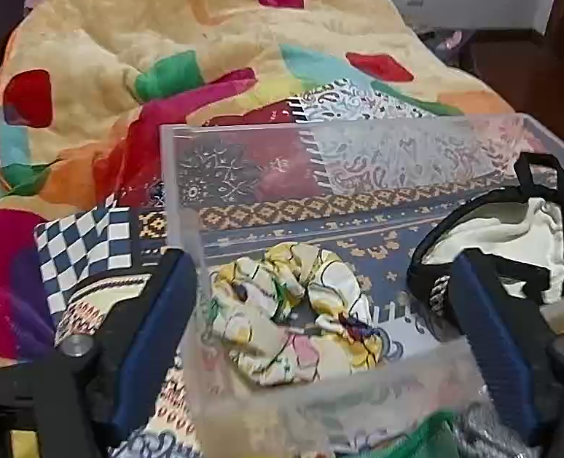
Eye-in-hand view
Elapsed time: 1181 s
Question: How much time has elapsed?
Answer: 1181 seconds have elapsed.

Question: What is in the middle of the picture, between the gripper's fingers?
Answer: It is a fabric scrunchie with a colorful print.

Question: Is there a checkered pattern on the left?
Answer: Yes, there is.

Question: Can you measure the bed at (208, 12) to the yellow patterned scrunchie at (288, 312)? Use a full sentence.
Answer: Going straight from the bed at (208, 12) to the yellow patterned scrunchie at (288, 312) covers 0.583 meters.

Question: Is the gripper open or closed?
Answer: The gripper is open.

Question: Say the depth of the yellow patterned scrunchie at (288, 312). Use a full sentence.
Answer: Looking through the camera, the yellow patterned scrunchie at (288, 312) is about 0.221 meters away.

